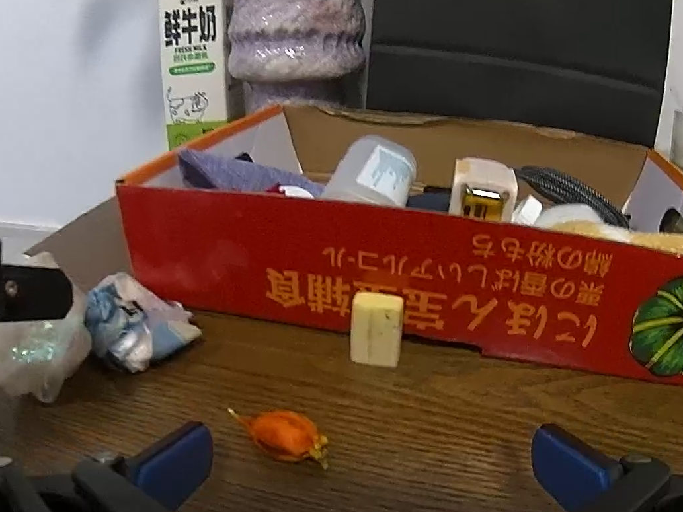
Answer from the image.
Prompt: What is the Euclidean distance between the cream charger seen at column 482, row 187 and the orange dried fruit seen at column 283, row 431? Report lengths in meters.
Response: Roughly 0.154 m.

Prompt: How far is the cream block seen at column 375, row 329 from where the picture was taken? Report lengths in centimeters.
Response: 21.4 cm or so.

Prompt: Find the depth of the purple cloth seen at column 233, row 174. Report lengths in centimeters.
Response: Roughly 27.9 cm.

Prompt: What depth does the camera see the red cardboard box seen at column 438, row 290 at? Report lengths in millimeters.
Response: It's roughly 213 mm from the lens.

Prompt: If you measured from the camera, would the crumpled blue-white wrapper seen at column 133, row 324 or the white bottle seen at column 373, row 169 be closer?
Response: That would be the crumpled blue-white wrapper.

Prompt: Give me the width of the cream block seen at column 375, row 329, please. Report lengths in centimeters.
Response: I'd say 2.3 cm.

